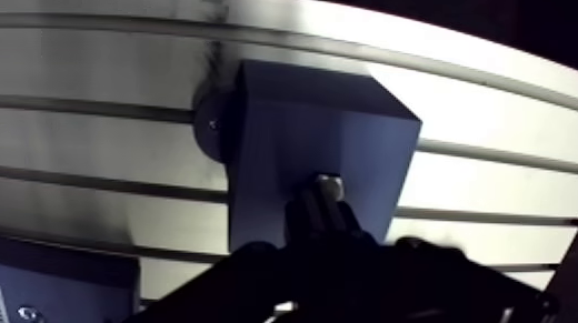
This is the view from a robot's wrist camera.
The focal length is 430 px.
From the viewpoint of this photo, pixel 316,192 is 17 cm away.
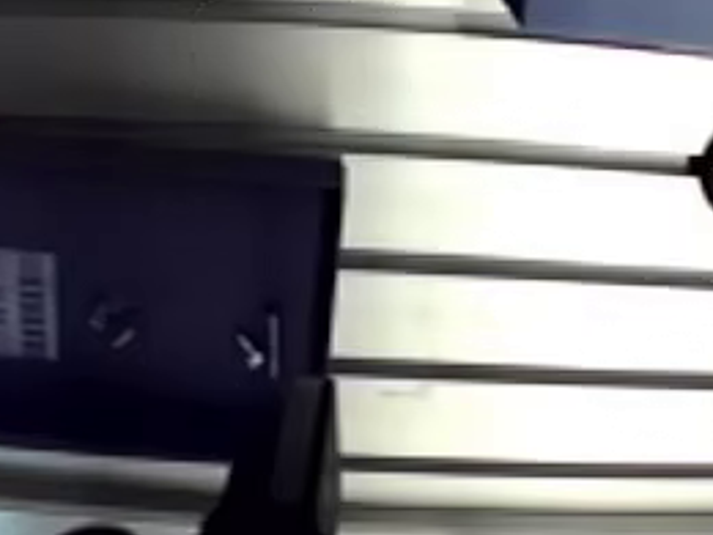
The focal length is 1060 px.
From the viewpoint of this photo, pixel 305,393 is 16 cm away.
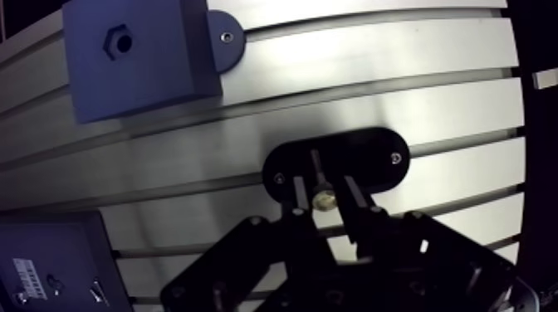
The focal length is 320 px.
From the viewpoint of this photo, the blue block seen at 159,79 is 15 cm away.
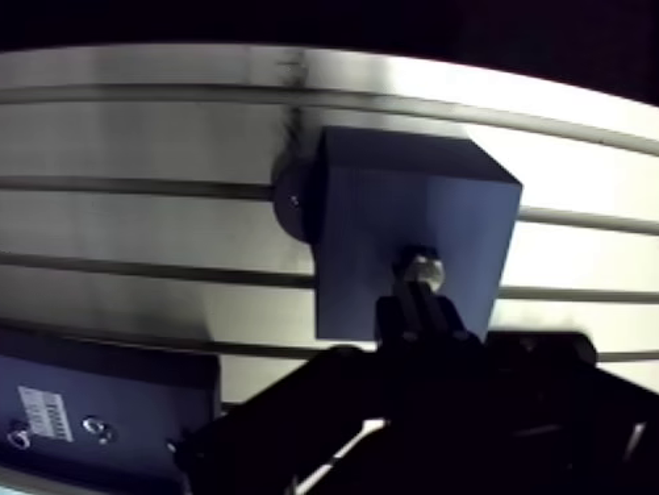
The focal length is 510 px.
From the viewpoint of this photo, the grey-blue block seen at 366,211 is 18 cm away.
